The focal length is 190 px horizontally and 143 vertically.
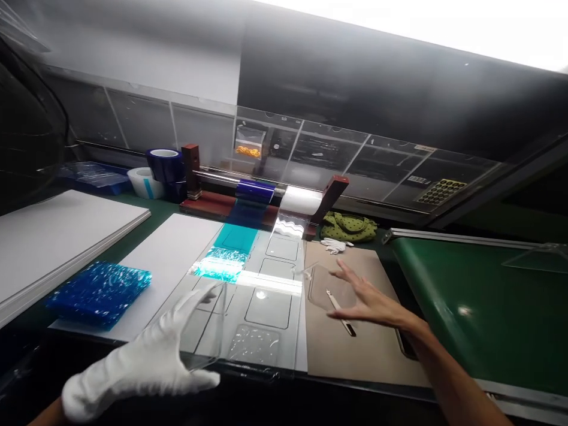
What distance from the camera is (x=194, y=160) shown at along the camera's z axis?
0.61 m

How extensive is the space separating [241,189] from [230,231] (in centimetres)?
20.9

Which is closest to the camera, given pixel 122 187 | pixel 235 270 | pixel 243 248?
pixel 235 270

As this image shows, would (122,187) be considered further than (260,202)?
Yes

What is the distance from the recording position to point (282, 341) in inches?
17.56

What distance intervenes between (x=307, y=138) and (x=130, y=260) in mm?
1712

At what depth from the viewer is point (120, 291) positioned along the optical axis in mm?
394

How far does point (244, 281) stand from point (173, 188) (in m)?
0.58

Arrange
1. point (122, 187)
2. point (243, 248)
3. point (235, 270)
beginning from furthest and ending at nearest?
point (122, 187), point (243, 248), point (235, 270)

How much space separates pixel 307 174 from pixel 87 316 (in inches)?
34.31

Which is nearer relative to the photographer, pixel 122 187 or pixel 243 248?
pixel 243 248

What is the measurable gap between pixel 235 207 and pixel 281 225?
198 mm

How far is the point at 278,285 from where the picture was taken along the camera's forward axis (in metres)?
0.56

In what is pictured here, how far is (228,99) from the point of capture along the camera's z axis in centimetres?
57.1

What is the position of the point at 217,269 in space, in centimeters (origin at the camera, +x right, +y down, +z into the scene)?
(-20.6, 23.3, 56.2)

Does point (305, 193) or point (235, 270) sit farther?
point (305, 193)

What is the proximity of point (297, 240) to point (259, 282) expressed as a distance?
0.26 m

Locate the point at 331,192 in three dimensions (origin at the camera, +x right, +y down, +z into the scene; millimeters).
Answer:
(162, -94, 643)

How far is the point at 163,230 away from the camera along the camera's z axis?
1.44 metres

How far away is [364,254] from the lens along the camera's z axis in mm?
783

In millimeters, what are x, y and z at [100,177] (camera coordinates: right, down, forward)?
(-761, -197, 724)

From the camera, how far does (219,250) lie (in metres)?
0.61

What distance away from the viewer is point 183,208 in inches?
27.97
